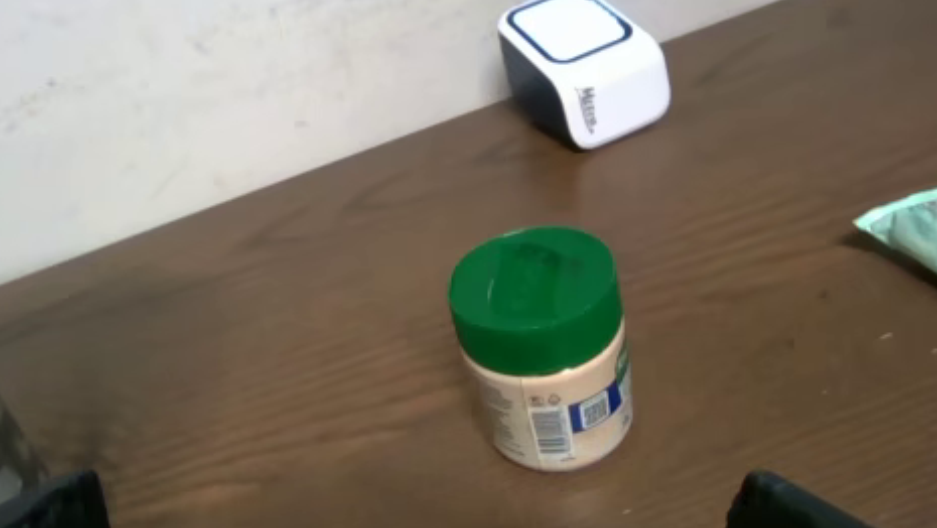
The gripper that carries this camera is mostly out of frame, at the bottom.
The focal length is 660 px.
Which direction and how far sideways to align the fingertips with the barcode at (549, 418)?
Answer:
5.4 cm to the right
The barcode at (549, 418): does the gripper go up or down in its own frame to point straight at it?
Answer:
Down
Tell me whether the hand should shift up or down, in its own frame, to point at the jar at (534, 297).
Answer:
Down
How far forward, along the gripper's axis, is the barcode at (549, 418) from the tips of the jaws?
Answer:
13.4 cm
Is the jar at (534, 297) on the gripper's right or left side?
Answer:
Right
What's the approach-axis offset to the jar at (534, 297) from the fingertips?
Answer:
14.6 cm
